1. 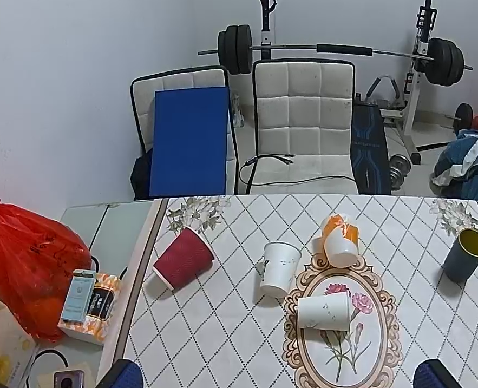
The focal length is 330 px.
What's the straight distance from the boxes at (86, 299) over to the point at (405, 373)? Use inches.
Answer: 23.6 inches
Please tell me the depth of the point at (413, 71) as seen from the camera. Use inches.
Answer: 74.3 inches
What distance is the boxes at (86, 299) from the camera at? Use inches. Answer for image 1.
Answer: 22.4 inches
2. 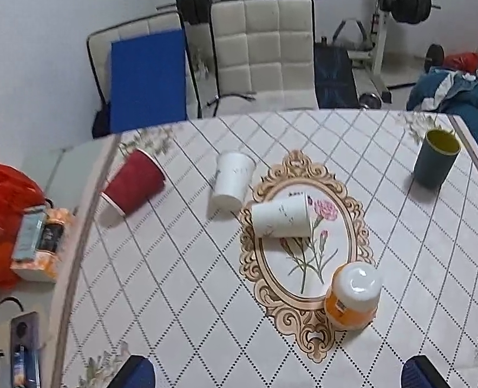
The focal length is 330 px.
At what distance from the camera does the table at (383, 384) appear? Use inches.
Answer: 14.1 inches
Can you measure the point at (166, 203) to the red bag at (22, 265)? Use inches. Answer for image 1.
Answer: 15.4 inches
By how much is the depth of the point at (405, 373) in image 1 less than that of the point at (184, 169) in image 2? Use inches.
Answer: 8.8 inches
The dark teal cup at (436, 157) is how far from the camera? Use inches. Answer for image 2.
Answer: 20.1 inches
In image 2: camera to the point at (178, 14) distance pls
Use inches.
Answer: 45.0 inches
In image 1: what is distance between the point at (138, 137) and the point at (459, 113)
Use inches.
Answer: 91.6 inches
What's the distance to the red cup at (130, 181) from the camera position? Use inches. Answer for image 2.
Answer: 22.9 inches
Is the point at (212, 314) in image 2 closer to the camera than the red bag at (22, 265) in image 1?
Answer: yes
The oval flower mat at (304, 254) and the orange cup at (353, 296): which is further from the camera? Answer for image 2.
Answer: the oval flower mat
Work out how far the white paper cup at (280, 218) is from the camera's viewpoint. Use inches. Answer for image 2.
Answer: 19.4 inches
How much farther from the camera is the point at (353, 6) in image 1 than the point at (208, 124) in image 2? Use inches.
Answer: 43.2 inches
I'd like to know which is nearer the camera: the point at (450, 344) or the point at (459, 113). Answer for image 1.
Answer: the point at (450, 344)
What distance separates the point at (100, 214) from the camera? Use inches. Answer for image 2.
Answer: 24.6 inches
